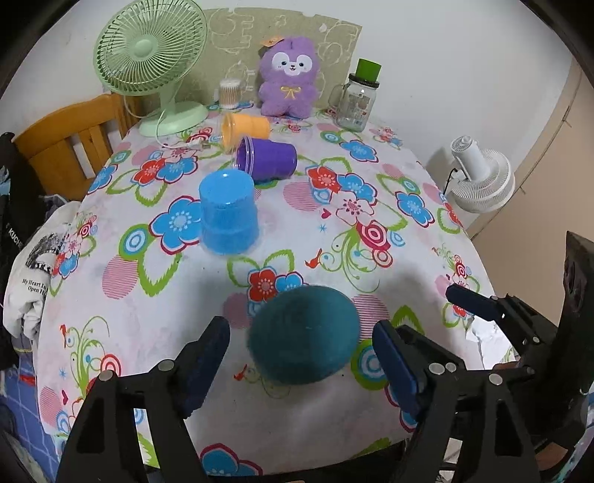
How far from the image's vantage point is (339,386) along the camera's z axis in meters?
0.192

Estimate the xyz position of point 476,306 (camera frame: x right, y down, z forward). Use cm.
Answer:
(15.5, 4.1, 15.2)

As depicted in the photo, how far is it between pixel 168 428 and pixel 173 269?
0.211 meters

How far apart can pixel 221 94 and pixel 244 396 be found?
59.8 centimetres

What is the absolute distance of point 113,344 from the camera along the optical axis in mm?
167

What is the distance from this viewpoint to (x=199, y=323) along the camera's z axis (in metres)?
0.203

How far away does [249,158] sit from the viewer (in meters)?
0.260

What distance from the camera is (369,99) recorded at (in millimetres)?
406

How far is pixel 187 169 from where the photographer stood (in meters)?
0.317

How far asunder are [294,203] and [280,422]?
10.35 inches

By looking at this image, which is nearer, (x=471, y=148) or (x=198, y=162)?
(x=198, y=162)

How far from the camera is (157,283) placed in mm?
214

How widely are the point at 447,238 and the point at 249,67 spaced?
58.9cm

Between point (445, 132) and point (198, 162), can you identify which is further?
point (445, 132)

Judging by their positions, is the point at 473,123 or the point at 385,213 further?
the point at 473,123

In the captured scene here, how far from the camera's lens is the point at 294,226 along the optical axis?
0.938 ft

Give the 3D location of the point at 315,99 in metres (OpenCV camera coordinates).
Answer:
(0.039, -0.384, 0.449)

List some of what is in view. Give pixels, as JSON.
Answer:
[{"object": "upturned teal cup", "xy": [303, 336]}]
